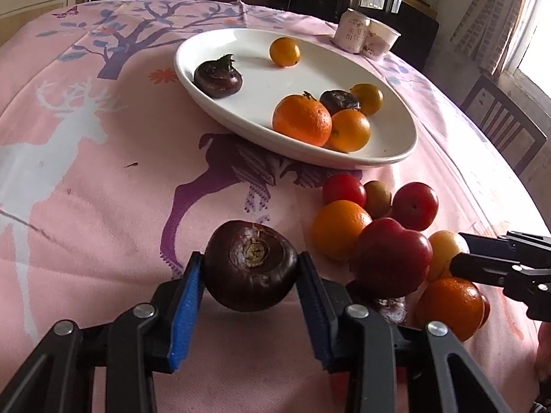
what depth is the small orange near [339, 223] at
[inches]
5.7 in
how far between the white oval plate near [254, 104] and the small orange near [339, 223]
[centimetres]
14.5 cm
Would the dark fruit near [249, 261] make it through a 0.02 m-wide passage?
no
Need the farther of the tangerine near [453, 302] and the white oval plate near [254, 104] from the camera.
the white oval plate
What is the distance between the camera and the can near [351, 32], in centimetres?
46.6 cm
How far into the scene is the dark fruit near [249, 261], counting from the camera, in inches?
4.4 in
